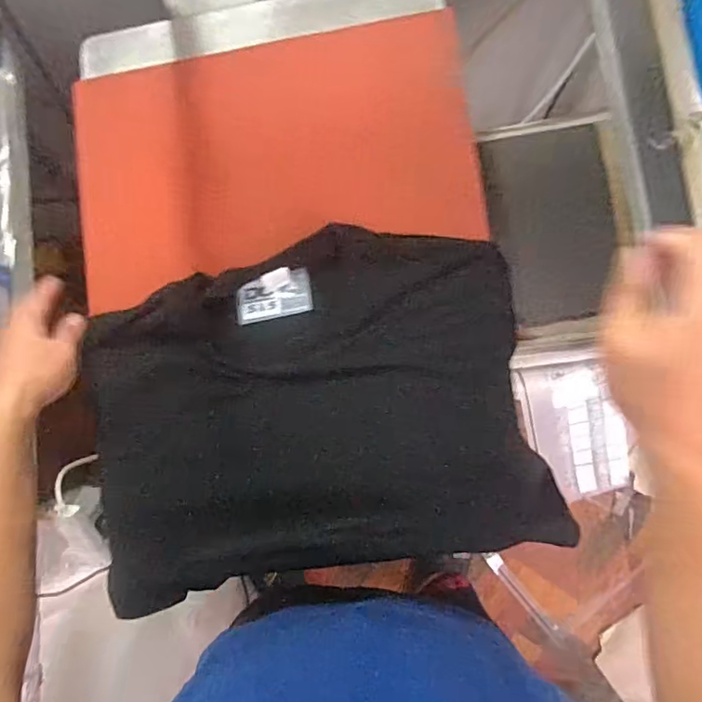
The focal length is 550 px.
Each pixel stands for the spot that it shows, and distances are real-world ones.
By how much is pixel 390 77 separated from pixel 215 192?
22.4 cm

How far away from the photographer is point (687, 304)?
1.080 ft

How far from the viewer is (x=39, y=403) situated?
44.8 centimetres

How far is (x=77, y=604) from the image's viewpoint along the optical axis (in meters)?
0.892

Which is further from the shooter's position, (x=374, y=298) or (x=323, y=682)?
(x=374, y=298)

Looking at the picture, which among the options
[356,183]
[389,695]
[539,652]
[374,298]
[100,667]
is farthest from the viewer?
[539,652]

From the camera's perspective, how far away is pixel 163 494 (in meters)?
0.544

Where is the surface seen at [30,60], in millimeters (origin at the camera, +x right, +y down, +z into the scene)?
(-491, -430, 871)

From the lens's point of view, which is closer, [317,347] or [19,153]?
[317,347]

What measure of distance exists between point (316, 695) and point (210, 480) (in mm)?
271

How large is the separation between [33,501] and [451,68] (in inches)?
22.76

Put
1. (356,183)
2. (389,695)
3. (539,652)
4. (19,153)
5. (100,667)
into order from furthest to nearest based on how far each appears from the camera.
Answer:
(539,652) > (100,667) > (19,153) > (356,183) > (389,695)

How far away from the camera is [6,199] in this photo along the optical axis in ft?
2.492

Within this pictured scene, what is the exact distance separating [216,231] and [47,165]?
540 mm

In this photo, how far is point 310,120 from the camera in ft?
2.087

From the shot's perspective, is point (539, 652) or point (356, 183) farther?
point (539, 652)

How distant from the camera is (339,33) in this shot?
652mm

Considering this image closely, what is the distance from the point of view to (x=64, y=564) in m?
0.835

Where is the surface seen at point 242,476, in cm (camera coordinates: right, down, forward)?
(-11.2, 13.0, 53.6)

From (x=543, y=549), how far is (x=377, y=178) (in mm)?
1106

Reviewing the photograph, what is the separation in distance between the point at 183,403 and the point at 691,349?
1.393 ft

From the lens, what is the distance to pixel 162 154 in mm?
597

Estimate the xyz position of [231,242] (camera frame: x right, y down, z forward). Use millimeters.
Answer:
(-127, -107, 584)
